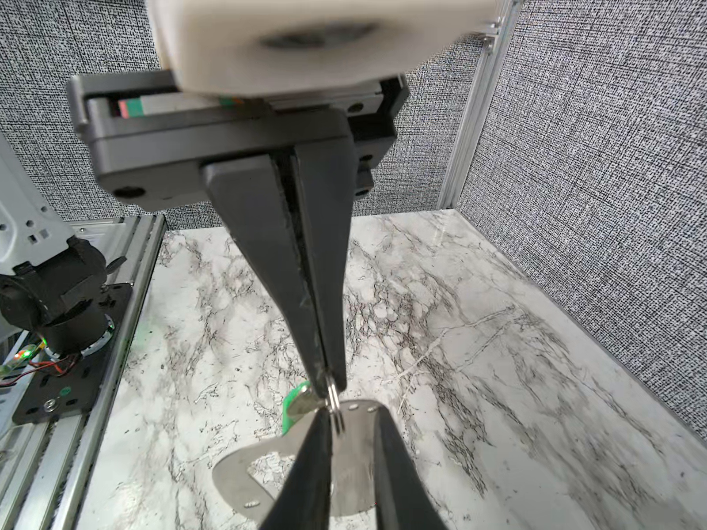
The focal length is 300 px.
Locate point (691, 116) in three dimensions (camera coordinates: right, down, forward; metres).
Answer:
(0.455, -0.187, 0.391)

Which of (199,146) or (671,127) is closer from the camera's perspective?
(199,146)

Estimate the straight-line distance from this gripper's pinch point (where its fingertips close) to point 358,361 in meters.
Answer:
0.346

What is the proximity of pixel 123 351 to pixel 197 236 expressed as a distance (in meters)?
0.258

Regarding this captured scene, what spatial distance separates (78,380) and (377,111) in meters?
0.461

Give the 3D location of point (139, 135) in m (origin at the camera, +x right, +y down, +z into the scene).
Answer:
(-0.056, -0.032, 0.076)

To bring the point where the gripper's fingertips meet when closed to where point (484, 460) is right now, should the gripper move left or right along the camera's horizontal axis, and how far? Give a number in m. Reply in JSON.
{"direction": "right", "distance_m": 0.153}

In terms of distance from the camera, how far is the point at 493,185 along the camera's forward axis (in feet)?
2.372

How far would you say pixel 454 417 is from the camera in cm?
38.5

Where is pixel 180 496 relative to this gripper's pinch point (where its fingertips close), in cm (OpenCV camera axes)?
(-17.0, 16.6, 20.4)

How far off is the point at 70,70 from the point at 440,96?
715 millimetres

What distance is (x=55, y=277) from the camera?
12.51 inches

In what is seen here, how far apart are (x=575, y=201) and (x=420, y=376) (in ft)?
1.423

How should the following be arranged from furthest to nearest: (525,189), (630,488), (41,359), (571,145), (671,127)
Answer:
(525,189) → (571,145) → (671,127) → (41,359) → (630,488)

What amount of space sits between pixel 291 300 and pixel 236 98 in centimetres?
5.8

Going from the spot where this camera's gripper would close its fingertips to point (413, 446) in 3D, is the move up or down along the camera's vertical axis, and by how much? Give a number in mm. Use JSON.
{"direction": "down", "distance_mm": 152}

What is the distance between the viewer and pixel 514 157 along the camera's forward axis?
660mm

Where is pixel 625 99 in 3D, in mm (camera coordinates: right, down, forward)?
(428, -244, 455)

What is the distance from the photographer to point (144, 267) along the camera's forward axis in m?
0.524

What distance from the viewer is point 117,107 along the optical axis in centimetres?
7.8

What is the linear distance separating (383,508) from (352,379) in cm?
35.0

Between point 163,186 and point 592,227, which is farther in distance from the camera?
point 592,227

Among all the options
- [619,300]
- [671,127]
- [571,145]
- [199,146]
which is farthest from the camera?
[571,145]

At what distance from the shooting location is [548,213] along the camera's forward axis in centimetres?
60.3

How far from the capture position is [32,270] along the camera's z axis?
30.4 cm

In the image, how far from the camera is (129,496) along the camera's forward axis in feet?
0.970

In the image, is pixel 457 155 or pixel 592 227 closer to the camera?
pixel 592 227
